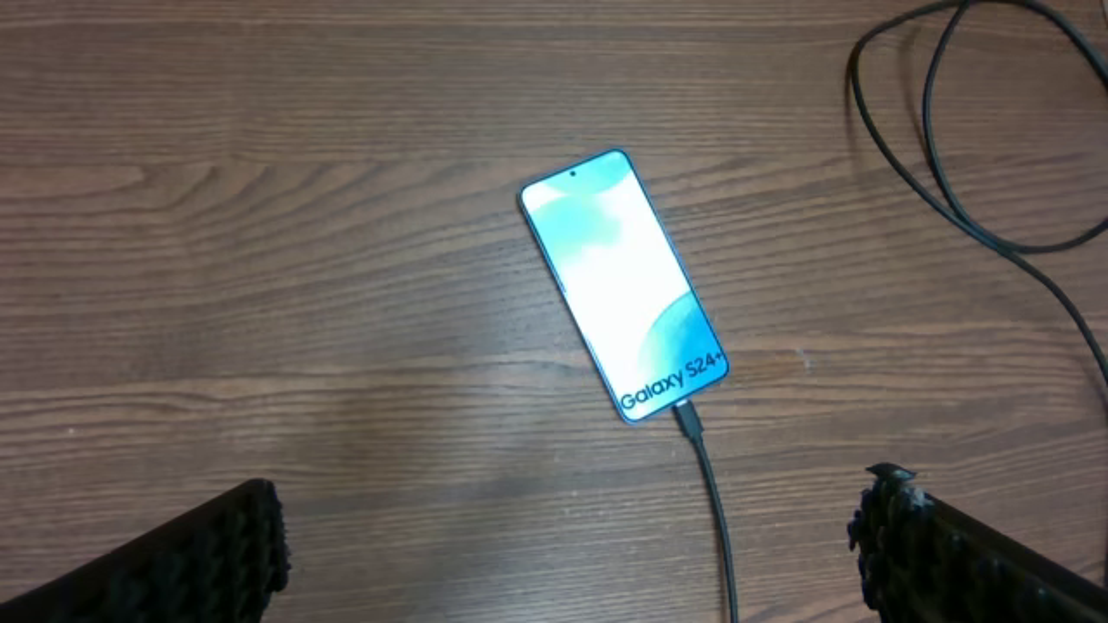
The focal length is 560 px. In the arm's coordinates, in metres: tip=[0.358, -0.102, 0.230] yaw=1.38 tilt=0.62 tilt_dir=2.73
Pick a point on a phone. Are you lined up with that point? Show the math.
Phone: pixel (610, 251)
Going straight down, the gripper lands at: (487, 431)
Offset right in the image ≈ 0.071 m
Offset up in the image ≈ 0.108 m
Image right, in the arm's axes = (cos(yaw), sin(yaw)) = (cos(1.38), sin(1.38)) = (0.190, 0.982)
Image up, in the arm's axes = (-sin(yaw), cos(yaw)) = (-0.982, 0.190)
Move = offset right × image right + offset up × image up = 0.071 × (0.190, 0.982) + 0.108 × (-0.982, 0.190) = (-0.093, 0.090) m
Goal = tip + move = (0.358, -0.102) + (-0.093, 0.090) = (0.265, -0.012) m
Distance to move = √((-0.093)² + 0.090²) = 0.129 m
Lined up (within 0.02 m)? 0.129 ≥ 0.02, so no
